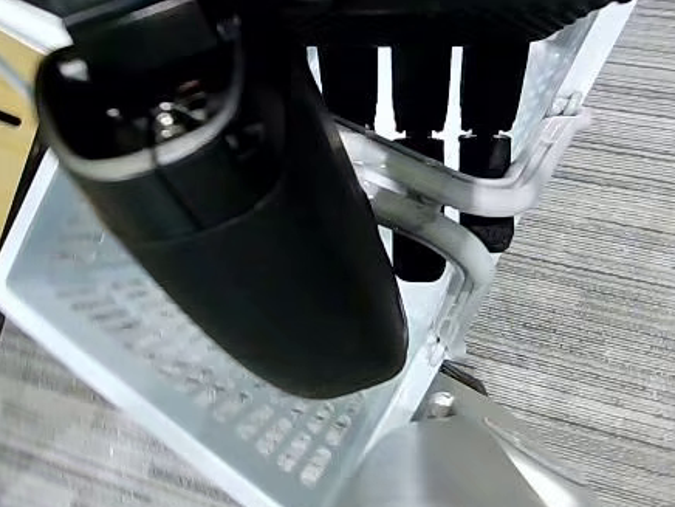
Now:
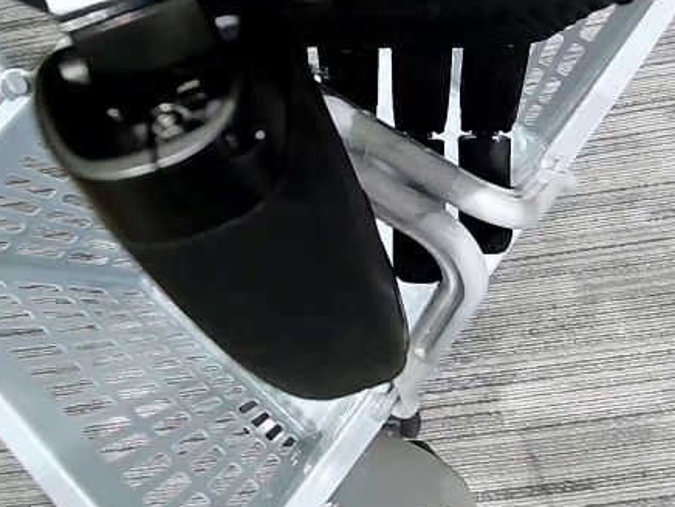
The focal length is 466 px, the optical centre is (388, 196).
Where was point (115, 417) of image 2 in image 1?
hidden
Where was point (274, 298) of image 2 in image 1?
on the gripper
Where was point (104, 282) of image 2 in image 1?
hidden
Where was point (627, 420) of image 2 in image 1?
[582, 429]
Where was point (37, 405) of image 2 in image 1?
hidden
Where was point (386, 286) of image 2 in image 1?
on the gripper
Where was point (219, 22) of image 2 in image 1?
on the gripper
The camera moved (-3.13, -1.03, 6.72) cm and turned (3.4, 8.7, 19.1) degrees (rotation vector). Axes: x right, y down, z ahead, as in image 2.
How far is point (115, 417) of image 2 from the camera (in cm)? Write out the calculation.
Same point in image 1: hidden, so can't triangulate
Estimated depth ≈ 26.1 cm
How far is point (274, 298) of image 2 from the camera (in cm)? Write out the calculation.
Same point in image 1: it moves with the camera, so can't triangulate
Estimated depth ≈ 6.9 cm
